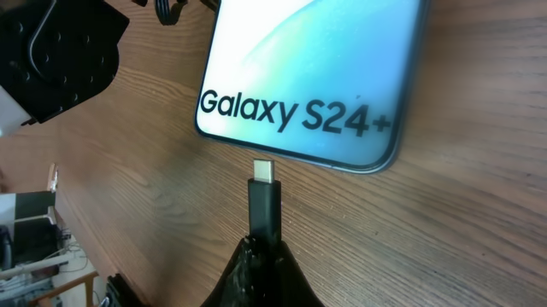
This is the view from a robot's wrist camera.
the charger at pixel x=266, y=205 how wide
About 0.010 m
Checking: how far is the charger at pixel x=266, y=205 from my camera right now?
About 0.088 m
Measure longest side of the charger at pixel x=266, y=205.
About 0.026 m
